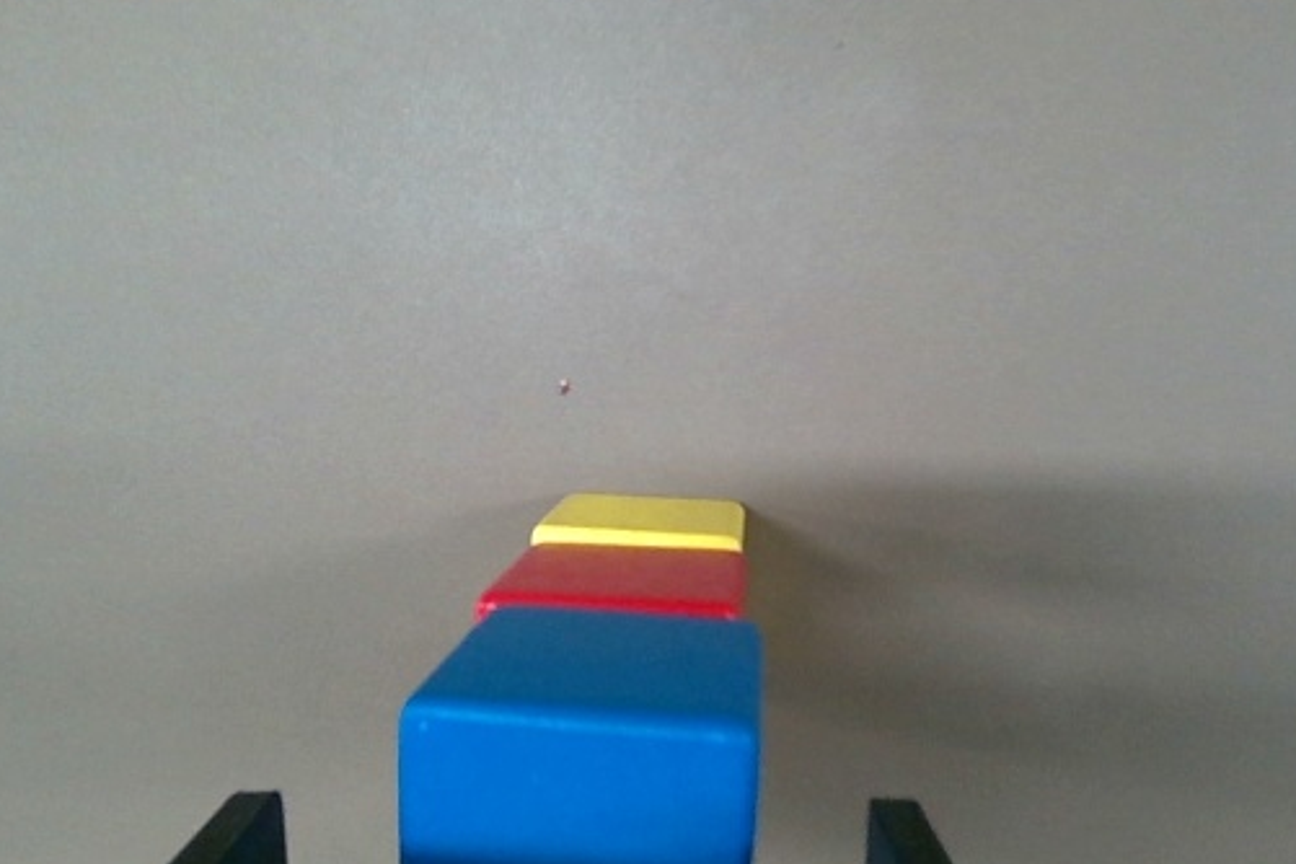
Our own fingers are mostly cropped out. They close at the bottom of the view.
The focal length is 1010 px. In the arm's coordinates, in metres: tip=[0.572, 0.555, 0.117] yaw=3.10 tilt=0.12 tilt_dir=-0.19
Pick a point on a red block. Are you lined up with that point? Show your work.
Red block: at (609, 588)
Spot straight below the gripper: (587, 826)
Gap right in the picture ≈ 0.002 m
Gap up in the picture ≈ 0.036 m
Picture right, in the arm's axes = (cos(yaw), sin(yaw)) = (cos(3.10), sin(3.10)) = (-0.999, 0.042)
Picture up, in the arm's axes = (-sin(yaw), cos(yaw)) = (-0.042, -0.999)
Move = gap right × picture right + gap up × picture up = 0.002 × (-0.999, 0.042) + 0.036 × (-0.042, -0.999) = (-0.004, -0.036) m
Target = tip + move = (0.572, 0.555) + (-0.004, -0.036) = (0.568, 0.519) m
Length of the move = √((-0.004)² + (-0.036)²) = 0.036 m
Lined up (within 0.02 m)? 0.036 ≥ 0.02, so no
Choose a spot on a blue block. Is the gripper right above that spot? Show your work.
Blue block: at (575, 730)
Spot straight below the gripper: (587, 826)
Gap right in the picture ≈ 0.005 m
Gap up in the picture ≈ 0.028 m
Picture right, in the arm's axes = (cos(yaw), sin(yaw)) = (cos(3.10), sin(3.10)) = (-0.999, 0.042)
Picture up, in the arm's axes = (-sin(yaw), cos(yaw)) = (-0.042, -0.999)
Move = gap right × picture right + gap up × picture up = 0.005 × (-0.999, 0.042) + 0.028 × (-0.042, -0.999) = (-0.006, -0.028) m
Target = tip + move = (0.572, 0.555) + (-0.006, -0.028) = (0.566, 0.527) m
Length of the move = √((-0.006)² + (-0.028)²) = 0.029 m
Lined up (within 0.02 m)? 0.029 ≥ 0.02, so no
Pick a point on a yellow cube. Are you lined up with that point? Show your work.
Yellow cube: at (640, 521)
Spot straight below the gripper: (587, 826)
Gap right in the picture ≈ -0.002 m
Gap up in the picture ≈ 0.037 m
Picture right, in the arm's axes = (cos(yaw), sin(yaw)) = (cos(3.10), sin(3.10)) = (-0.999, 0.042)
Picture up, in the arm's axes = (-sin(yaw), cos(yaw)) = (-0.042, -0.999)
Move = gap right × picture right + gap up × picture up = -0.002 × (-0.999, 0.042) + 0.037 × (-0.042, -0.999) = (0.000, -0.037) m
Target = tip + move = (0.572, 0.555) + (0.000, -0.037) = (0.572, 0.518) m
Length of the move = √(0.000² + (-0.037)²) = 0.037 m
Lined up (within 0.02 m)? 0.037 ≥ 0.02, so no
